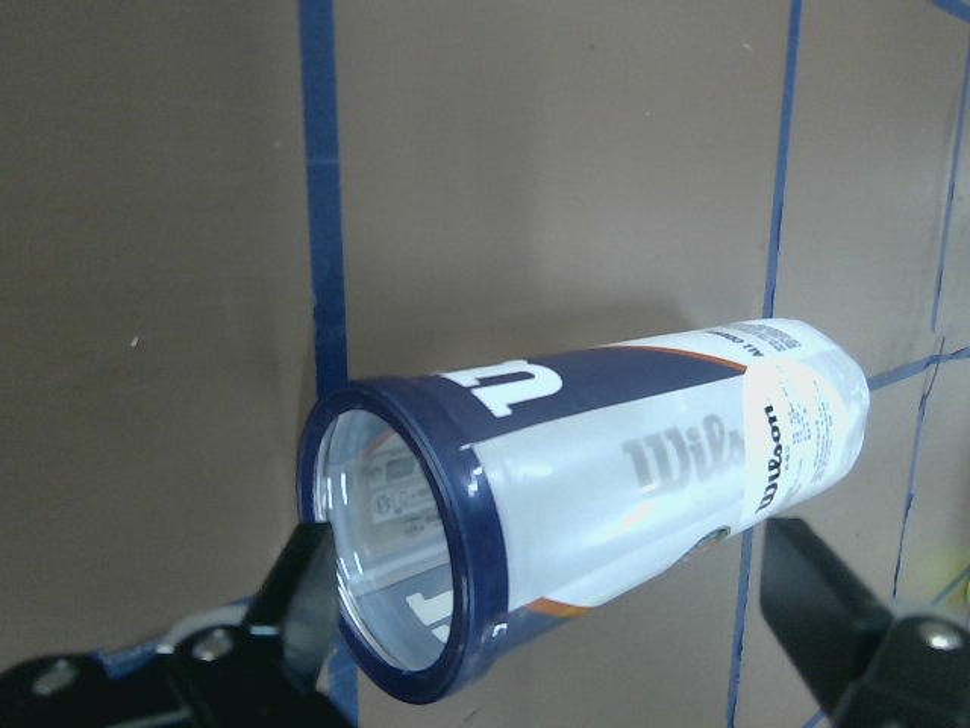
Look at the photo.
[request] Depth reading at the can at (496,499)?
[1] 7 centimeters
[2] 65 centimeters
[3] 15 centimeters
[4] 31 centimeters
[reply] 3
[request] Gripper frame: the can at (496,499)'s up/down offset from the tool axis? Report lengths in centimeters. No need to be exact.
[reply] up: 1 centimeter
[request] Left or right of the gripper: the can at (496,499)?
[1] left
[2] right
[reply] 1
